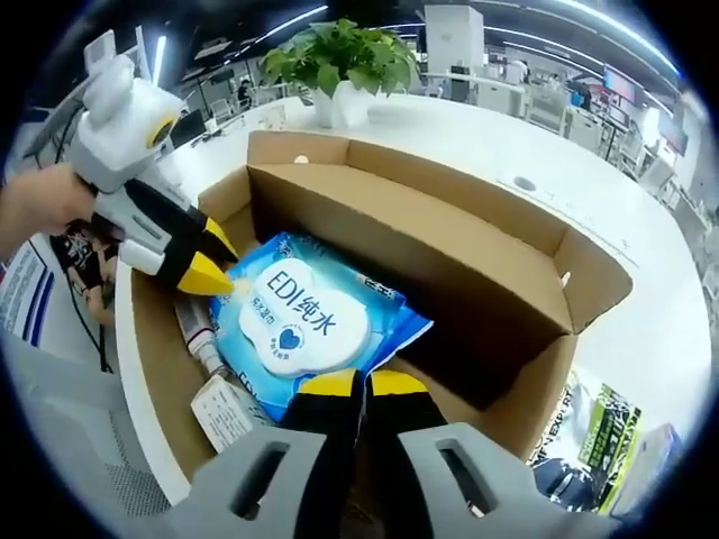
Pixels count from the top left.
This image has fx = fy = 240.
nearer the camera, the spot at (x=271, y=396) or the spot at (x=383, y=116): the spot at (x=271, y=396)
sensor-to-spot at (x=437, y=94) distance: 2.546 m
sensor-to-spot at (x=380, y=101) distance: 0.752 m
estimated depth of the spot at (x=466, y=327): 0.119 m
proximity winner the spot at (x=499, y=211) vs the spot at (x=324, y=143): the spot at (x=499, y=211)
